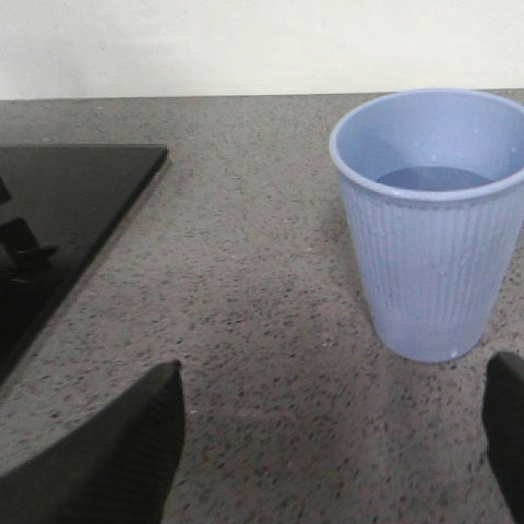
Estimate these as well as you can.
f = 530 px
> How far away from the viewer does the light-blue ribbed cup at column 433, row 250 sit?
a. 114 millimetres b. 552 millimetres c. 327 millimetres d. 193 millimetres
d. 193 millimetres
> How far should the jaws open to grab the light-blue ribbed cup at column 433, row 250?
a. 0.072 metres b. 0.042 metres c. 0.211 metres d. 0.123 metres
a. 0.072 metres
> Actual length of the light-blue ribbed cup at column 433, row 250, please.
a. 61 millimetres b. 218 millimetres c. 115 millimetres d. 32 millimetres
c. 115 millimetres
